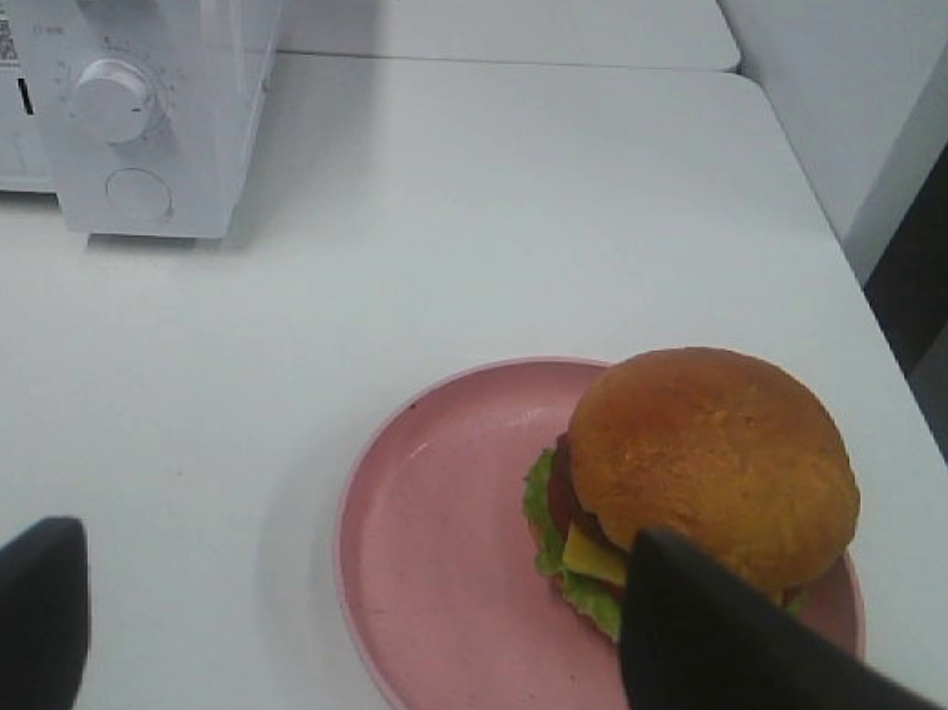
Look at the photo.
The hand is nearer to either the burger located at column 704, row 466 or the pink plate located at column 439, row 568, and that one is the burger.
